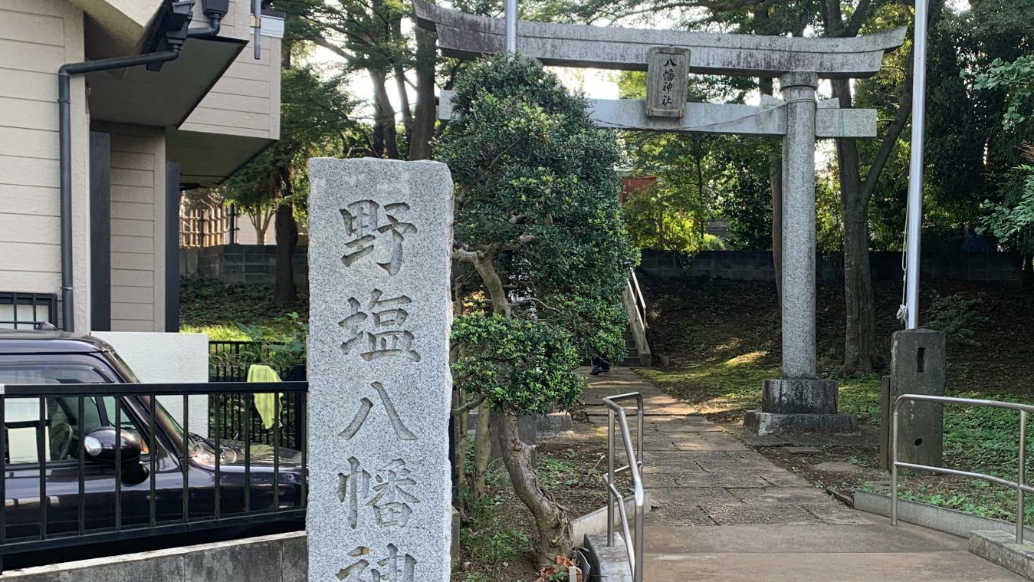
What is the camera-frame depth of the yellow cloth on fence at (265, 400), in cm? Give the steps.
Edge pixels: (253, 363), (271, 428)
Real size across the view ~ 38.0 cm
Size in pixels = sqrt((271 - 253)**2 + (428 - 363)**2) = 67 px
Focal length ~ 1070 px
Depth = focal length * real size / size in pixels = 1070 * 38.0 / 67 = 606.9 cm
